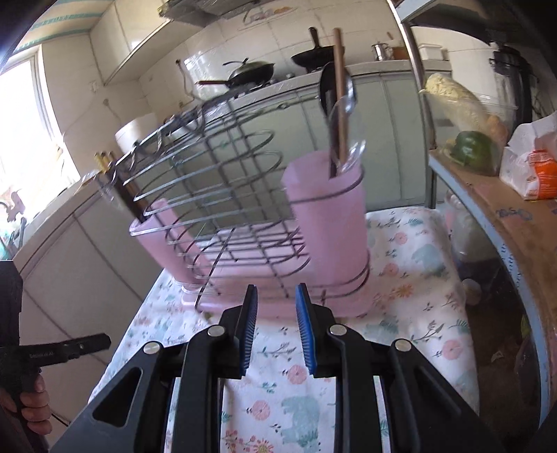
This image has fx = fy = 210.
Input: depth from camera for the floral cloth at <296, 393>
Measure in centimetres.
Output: 17 centimetres
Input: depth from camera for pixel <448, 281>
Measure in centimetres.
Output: 18 centimetres
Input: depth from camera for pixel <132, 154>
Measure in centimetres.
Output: 14 centimetres
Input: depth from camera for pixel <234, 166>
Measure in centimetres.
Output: 111 centimetres
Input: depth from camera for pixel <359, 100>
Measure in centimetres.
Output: 76 centimetres
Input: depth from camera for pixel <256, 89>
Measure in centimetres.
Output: 105 centimetres
